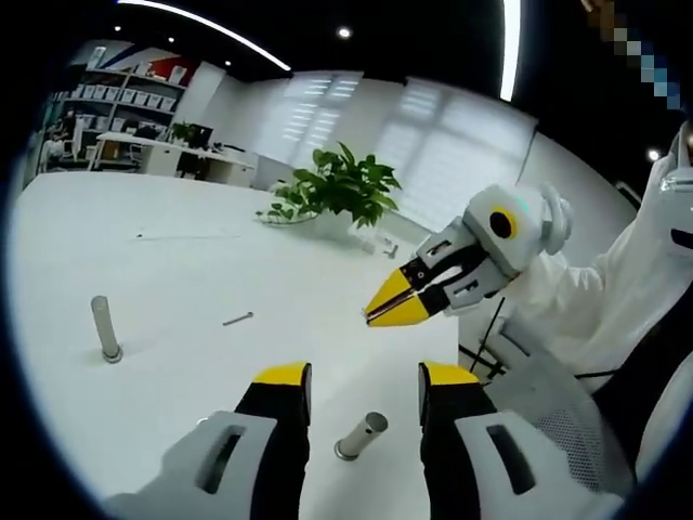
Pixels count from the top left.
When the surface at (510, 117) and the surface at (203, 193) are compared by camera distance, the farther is the surface at (510, 117).
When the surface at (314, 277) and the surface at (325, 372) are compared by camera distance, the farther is the surface at (314, 277).
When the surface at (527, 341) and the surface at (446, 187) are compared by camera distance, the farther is the surface at (446, 187).
